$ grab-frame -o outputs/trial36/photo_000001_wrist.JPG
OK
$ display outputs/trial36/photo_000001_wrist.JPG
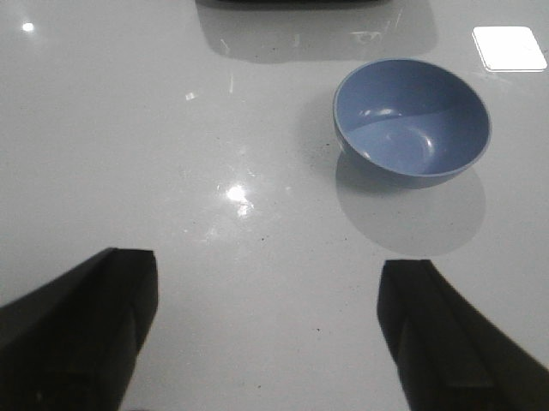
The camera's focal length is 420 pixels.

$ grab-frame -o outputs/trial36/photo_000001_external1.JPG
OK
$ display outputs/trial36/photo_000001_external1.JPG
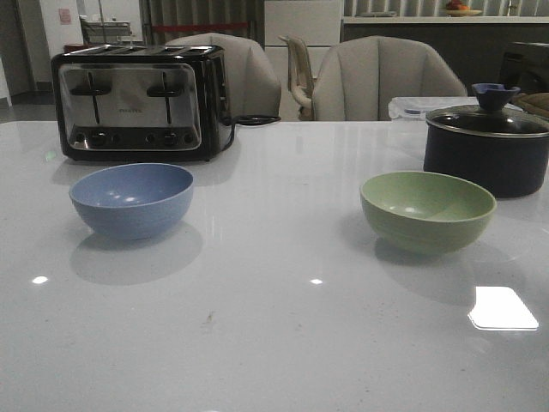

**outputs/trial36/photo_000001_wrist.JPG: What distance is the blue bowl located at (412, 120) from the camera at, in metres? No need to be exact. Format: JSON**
{"value_m": 0.42}

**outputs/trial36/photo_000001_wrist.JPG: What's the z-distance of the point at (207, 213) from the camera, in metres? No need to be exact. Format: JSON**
{"value_m": 0.37}

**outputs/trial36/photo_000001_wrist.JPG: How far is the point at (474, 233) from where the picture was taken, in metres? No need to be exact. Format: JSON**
{"value_m": 0.37}

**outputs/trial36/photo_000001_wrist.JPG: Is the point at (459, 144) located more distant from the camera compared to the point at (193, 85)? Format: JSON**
{"value": false}

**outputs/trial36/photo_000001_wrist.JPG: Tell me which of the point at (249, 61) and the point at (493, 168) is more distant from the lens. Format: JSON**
{"value": "point at (249, 61)"}

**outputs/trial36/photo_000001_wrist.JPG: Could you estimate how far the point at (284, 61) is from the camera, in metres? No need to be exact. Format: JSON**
{"value_m": 0.48}

